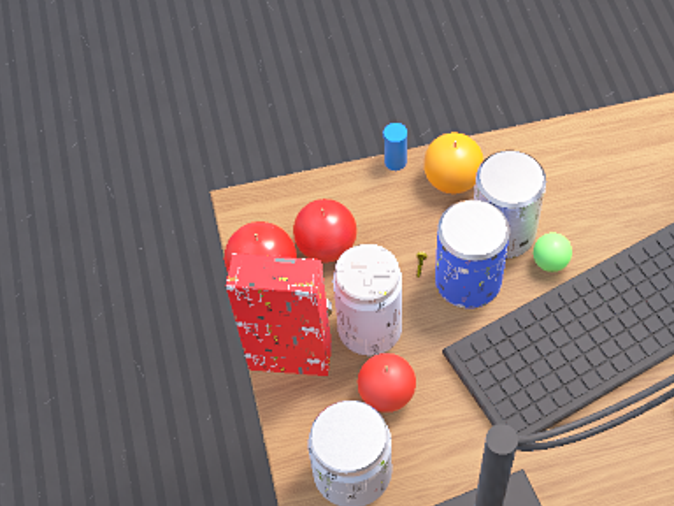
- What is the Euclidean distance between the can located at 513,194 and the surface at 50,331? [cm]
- Around 111.3 centimetres
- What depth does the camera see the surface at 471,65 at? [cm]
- Around 228.5 centimetres
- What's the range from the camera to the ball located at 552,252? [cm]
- Around 120.8 centimetres
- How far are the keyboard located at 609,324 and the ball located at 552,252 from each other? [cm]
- Around 9.9 centimetres
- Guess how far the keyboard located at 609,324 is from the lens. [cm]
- Around 118.4 centimetres
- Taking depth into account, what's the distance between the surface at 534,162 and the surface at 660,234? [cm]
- Around 18.1 centimetres
